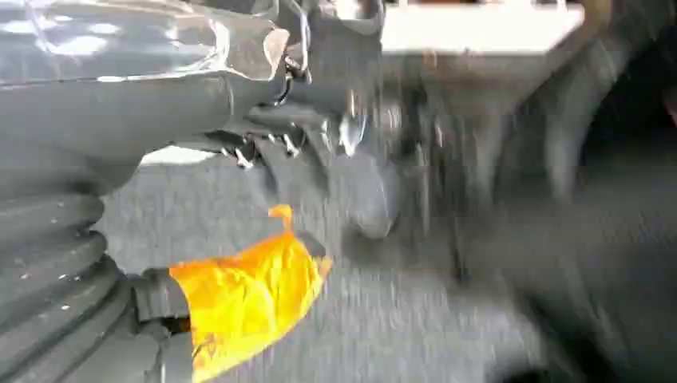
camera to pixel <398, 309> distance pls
about 0.820 m

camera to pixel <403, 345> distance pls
about 0.820 m

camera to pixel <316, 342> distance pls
about 0.834 m

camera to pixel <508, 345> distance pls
about 0.799 m

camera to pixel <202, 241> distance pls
about 0.852 m

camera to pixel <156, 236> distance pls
about 0.849 m

